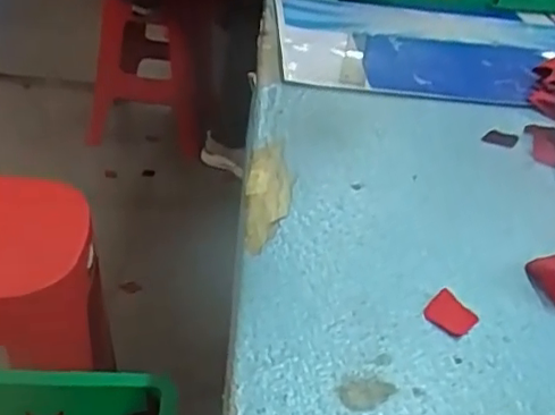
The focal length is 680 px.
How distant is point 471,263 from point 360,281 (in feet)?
0.314

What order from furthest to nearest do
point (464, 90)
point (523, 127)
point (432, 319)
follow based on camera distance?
point (464, 90) → point (523, 127) → point (432, 319)

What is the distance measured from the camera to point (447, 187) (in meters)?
0.649

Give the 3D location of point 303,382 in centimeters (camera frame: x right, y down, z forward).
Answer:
(1.6, 10.5, 40.9)

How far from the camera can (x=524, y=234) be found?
584mm

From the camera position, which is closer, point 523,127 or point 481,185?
point 481,185

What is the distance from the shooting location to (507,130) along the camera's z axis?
0.767m

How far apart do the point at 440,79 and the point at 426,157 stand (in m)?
0.221

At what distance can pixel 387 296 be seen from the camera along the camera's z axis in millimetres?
494

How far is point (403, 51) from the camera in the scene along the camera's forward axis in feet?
3.093

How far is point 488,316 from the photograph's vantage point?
48.2 centimetres

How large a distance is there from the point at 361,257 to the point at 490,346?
0.394ft

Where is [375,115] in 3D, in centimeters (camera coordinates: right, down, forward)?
(11.0, -10.4, 77.0)

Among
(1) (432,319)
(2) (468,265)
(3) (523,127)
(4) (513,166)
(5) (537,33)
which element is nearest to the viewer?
(1) (432,319)

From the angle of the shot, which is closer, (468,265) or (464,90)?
(468,265)

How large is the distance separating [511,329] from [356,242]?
13.5 centimetres

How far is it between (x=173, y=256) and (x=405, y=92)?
2.972 feet

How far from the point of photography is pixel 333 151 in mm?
681

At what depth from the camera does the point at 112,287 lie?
157.9cm

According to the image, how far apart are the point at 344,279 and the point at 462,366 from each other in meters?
0.108

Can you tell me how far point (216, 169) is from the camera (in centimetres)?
202.5

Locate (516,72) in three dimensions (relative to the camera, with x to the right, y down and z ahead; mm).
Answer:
(317, -179, 905)

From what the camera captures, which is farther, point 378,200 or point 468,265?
point 378,200
